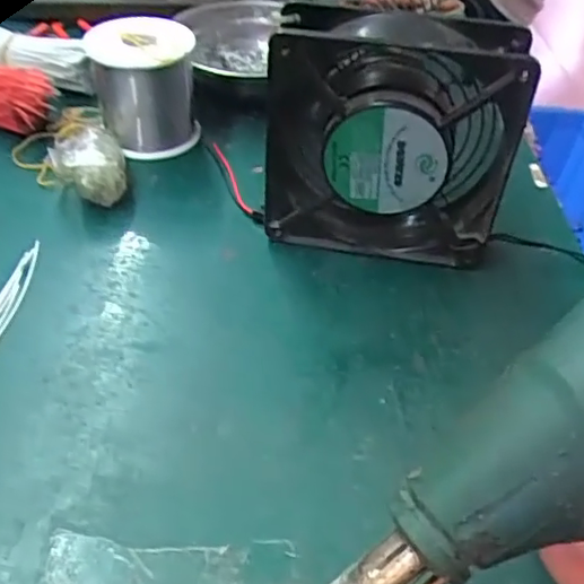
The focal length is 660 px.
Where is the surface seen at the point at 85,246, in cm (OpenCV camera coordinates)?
(-11.4, -2.5, 36.3)

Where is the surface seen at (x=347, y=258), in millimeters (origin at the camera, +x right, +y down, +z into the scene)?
(31, -19, 367)

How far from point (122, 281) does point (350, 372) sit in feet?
0.415

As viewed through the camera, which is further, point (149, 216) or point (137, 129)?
point (137, 129)

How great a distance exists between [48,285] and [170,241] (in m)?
0.069

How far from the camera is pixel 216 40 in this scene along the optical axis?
0.523m

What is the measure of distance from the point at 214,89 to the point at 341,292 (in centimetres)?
21.2

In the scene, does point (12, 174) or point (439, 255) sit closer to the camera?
point (439, 255)

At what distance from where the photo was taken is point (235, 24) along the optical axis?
1.759 feet

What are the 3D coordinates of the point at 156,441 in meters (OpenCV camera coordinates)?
(-0.056, 0.062, 0.273)

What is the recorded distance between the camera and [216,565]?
0.237 meters

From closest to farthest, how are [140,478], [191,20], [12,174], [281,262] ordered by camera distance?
[140,478]
[281,262]
[12,174]
[191,20]

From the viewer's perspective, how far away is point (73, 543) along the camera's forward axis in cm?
24.0

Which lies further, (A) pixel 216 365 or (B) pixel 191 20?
(B) pixel 191 20

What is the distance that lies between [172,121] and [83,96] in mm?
91

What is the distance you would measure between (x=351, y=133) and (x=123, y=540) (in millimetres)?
203

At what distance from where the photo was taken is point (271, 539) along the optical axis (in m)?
0.246

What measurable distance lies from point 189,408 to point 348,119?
15.1 cm

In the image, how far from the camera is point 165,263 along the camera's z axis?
0.355 meters

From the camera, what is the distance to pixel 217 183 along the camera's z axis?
41.4cm

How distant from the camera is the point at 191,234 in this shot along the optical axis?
1.224 feet

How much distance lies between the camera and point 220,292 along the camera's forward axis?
344 mm

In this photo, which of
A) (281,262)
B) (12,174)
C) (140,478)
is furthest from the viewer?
(12,174)
